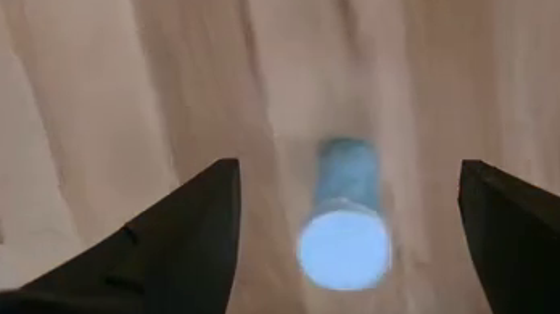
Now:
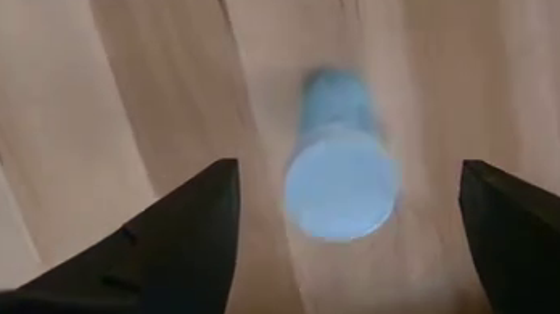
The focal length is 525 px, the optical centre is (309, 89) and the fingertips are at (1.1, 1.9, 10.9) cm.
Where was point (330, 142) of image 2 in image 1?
[342, 207]
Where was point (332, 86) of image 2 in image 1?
[345, 154]
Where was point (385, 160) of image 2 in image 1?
[389, 221]
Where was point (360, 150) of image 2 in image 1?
[367, 214]
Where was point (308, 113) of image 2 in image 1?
[324, 176]
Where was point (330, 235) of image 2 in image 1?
[338, 286]
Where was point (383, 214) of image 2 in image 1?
[385, 267]
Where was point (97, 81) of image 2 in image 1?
[147, 131]
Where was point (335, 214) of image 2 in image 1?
[343, 268]
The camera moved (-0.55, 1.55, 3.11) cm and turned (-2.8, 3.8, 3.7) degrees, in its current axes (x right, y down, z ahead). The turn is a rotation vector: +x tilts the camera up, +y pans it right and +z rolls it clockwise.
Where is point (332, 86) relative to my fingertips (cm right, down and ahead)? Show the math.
Match in image 1: (345, 154)
Lens distortion: small
Without the rotation = (345, 154) rotated by (2.8, -3.8, -3.7) degrees = (313, 127)
Shift in y = 127 - 86 = 41 px
Pixels from centre = 127 - 89 = 38 px
Depth = (focal length * move down - pixels from centre * move ahead) / shift = (525 * 1.55 - 38 * 3.11) / 41 = (813.75 - 118.18) / 41 = 695.57 / 41 = 17.0 cm
Right of the camera = (x - centre x) * depth / focal length = (332 - 309) * 17.0 / 525 = 0.7 cm
Down from the camera = (y - centre y) * depth / focal length = (86 - 89) * 17.0 / 525 = -0.1 cm
From the fingertips = (right, down, depth) - fingertips = (0.7, -0.1, 17.0) - (1.1, 1.9, 10.9) = (-0.4, -2.0, 6.1) cm
Is that point where the fingertips would close? no
